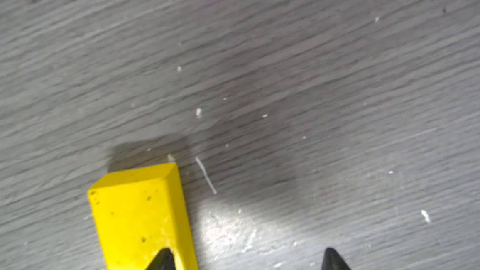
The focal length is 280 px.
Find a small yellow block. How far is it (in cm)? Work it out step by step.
Location: (138, 204)
Endpoints: (106, 260), (192, 243)
Size in the image = √((192 − 106)² + (260 − 243)²) = 88 px
Real size ≈ 3.2 cm
Distance = focal length × real size ÷ size in the image = 280 × 3.2 ÷ 88 = 10.2 cm
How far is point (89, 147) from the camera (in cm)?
11.3
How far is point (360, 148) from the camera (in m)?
0.110
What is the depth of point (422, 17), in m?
0.102
